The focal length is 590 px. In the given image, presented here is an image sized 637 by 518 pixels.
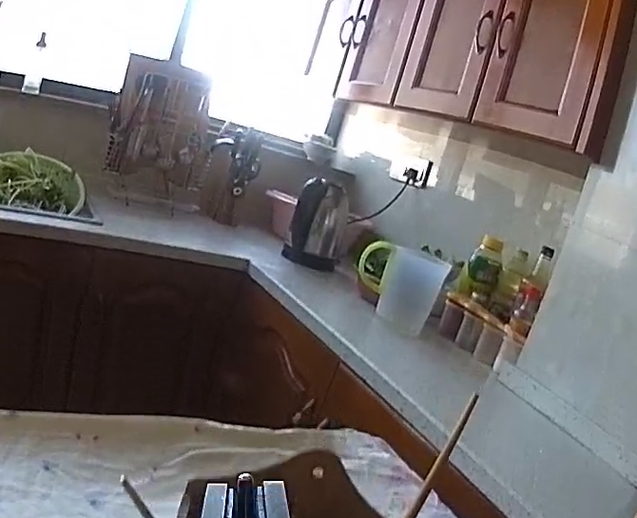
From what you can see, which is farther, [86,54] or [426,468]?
[86,54]

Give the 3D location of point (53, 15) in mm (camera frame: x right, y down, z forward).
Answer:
(-805, -812, 1634)

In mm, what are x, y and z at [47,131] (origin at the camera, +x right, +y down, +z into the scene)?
(-774, -396, 1564)

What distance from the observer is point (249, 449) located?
0.630 m

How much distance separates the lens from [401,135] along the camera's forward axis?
1.917 meters

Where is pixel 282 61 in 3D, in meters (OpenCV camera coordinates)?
(-0.112, -0.721, 2.052)

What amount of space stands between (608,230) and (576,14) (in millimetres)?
433

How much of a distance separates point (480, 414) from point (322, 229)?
29.79 inches

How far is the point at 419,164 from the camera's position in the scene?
180.0 cm

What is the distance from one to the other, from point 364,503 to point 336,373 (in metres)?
0.672

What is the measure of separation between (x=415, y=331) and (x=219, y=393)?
513 mm

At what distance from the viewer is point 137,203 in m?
1.599

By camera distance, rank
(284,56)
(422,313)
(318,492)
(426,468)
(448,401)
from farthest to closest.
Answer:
(284,56), (422,313), (448,401), (426,468), (318,492)

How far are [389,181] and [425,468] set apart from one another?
4.139ft

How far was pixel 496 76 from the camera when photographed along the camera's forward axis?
1.182 metres

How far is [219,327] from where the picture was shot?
140.4 cm

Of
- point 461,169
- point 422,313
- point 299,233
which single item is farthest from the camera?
point 461,169

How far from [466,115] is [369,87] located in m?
0.416

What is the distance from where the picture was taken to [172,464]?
0.557 meters

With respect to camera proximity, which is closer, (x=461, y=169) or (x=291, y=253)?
(x=291, y=253)

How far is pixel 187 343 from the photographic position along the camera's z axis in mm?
1381

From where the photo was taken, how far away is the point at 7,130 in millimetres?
1500

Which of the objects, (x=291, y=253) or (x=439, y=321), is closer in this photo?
(x=439, y=321)
